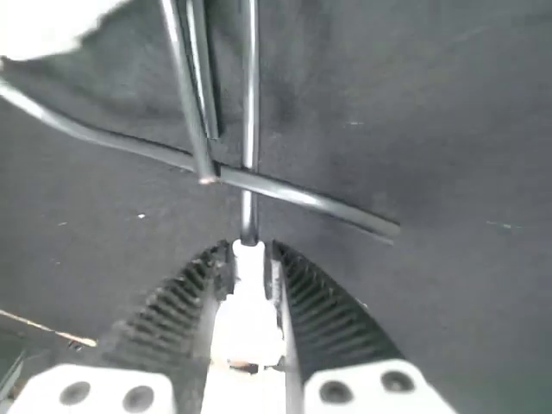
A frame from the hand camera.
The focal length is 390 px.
Question: quick q: the spot at pixel (335, 297) farther from cam than the small white plug at pixel (247, 302)? Reply YES or NO.
Answer: NO

Question: Please verify whether the lens is less than 8.4 inches from the spot at pixel (462, 14). Reply YES or NO.
Answer: YES

Question: Find the distance between the spot at pixel (15, 310) and the camera. (in inches)
Answer: About 7.5 inches.

